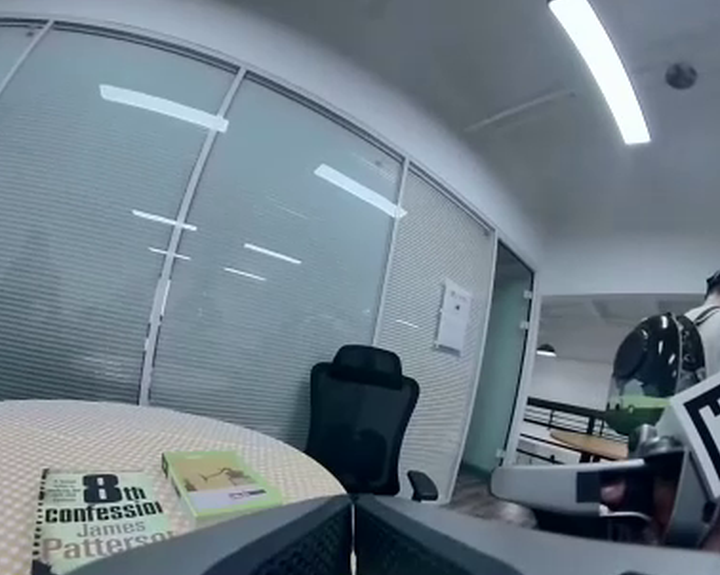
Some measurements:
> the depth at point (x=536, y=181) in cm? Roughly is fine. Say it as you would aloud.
Two hundred ninety-three centimetres
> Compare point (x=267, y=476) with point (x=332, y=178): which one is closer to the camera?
Point (x=267, y=476)
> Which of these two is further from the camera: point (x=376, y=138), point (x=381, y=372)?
Point (x=376, y=138)
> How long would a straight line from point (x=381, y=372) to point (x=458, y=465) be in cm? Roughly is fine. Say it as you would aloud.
One hundred forty-seven centimetres
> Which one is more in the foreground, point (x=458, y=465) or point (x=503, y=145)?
Point (x=458, y=465)
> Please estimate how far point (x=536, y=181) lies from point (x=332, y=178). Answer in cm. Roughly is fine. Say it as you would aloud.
Two hundred fifty-one centimetres
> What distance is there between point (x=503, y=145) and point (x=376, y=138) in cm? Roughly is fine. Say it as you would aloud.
One hundred sixty-two centimetres
